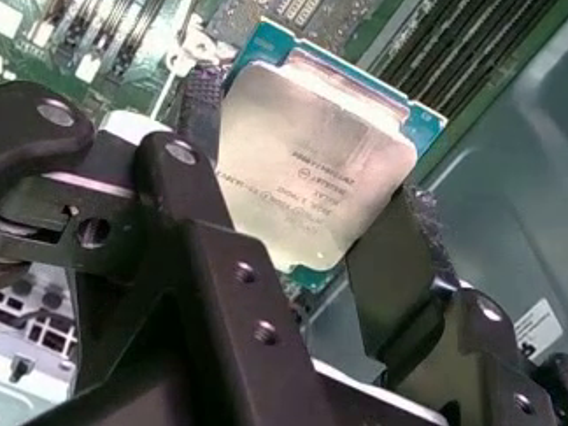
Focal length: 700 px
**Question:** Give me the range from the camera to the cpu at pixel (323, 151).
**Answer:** approx. 145 mm

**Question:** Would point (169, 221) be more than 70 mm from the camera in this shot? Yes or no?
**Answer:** yes

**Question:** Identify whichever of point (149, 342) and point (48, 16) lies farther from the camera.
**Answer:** point (48, 16)

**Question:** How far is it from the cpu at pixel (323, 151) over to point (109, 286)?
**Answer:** approx. 56 mm

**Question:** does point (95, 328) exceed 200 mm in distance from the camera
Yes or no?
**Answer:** no

